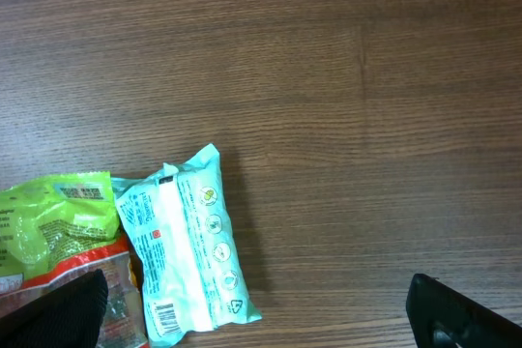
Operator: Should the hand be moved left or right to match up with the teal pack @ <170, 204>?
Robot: I'm going with left.
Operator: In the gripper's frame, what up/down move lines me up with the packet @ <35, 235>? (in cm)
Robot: It's 6 centimeters down in the gripper's frame.
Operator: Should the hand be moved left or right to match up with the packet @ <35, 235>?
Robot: I'm going with left.
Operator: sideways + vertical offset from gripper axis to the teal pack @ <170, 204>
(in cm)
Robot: Shift 6 centimeters left and 3 centimeters down.
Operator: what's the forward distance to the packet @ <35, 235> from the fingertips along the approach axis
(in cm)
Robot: The packet @ <35, 235>: 11 centimeters.
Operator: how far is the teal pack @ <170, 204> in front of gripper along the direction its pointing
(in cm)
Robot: About 11 centimeters, forward only.
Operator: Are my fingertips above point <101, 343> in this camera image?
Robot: Yes.
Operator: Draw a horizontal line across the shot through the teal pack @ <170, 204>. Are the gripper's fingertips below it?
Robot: Yes.
